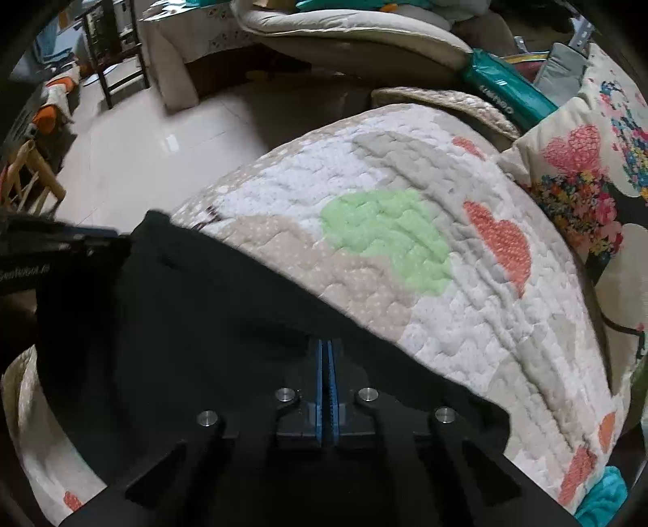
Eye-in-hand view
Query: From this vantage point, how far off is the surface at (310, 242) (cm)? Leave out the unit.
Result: 15.5
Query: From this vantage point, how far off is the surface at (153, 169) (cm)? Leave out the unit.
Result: 59.0
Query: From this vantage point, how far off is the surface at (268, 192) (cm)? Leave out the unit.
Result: 17.4
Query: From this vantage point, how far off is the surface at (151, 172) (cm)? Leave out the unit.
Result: 58.5
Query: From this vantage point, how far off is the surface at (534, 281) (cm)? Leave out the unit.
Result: 16.8
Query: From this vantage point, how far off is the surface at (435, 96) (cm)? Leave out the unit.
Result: 24.9
